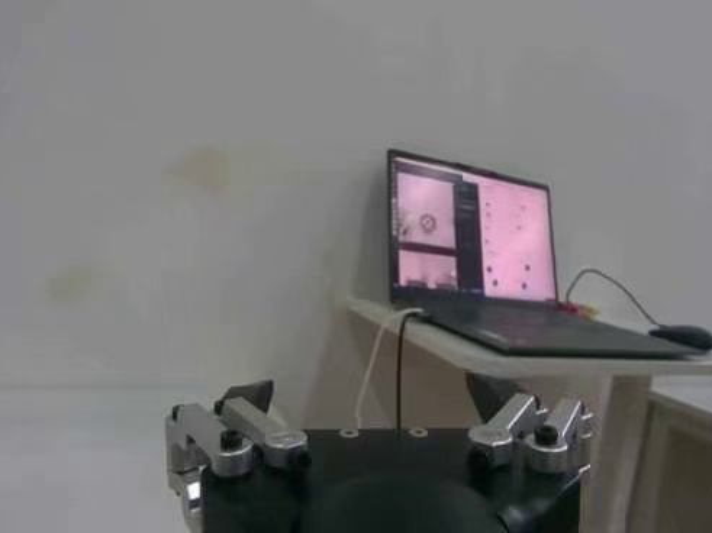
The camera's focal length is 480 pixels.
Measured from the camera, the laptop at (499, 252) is 85.0 centimetres away.
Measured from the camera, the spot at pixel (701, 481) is 112.0 centimetres away.
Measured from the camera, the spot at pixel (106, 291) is 65.5 centimetres away.
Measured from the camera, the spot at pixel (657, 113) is 111.8 centimetres away.
